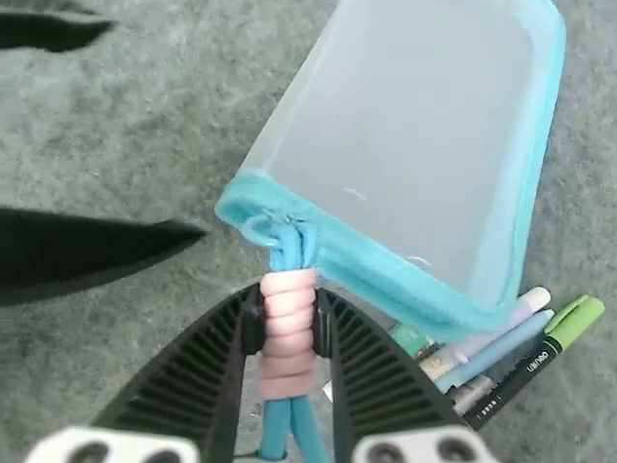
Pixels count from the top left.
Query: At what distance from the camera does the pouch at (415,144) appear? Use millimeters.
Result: It's roughly 264 millimeters from the lens.
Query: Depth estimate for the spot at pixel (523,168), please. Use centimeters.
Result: Looks like 27.0 centimeters.
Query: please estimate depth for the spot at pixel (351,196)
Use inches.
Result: 9.9 inches.
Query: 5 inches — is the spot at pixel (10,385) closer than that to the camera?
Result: No
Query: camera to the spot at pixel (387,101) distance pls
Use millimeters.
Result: Around 265 millimeters.
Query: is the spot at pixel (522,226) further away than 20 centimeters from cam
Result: Yes
